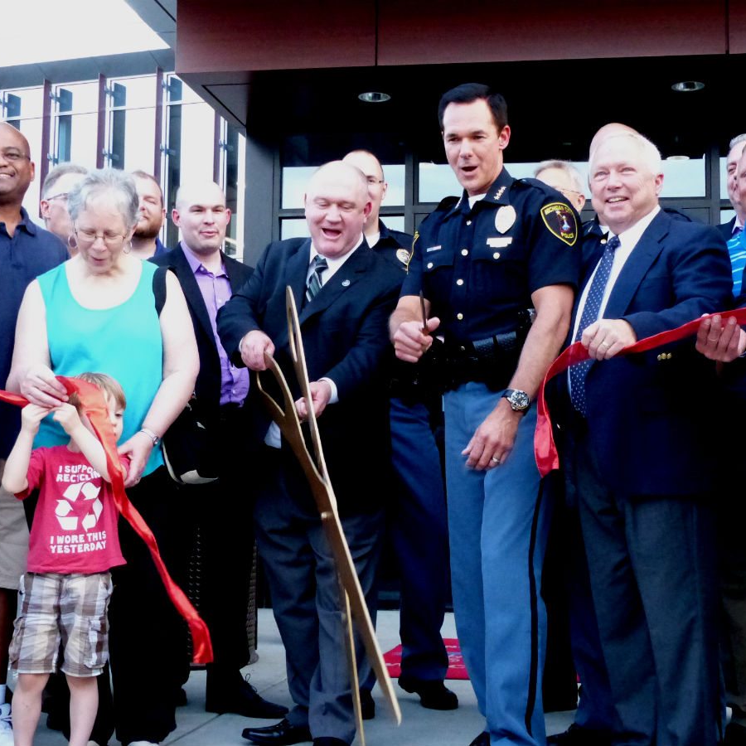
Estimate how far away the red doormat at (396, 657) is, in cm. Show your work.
Edge pixels: (384, 659), (463, 659)
Actual span: about 33.2 cm
Span in pixels = 463 - 384 = 79 px
Focal length: about 950 px
Distance from the camera = focal length * actual span / span in pixels = 950 * 33.2 / 79 = 399.2 cm
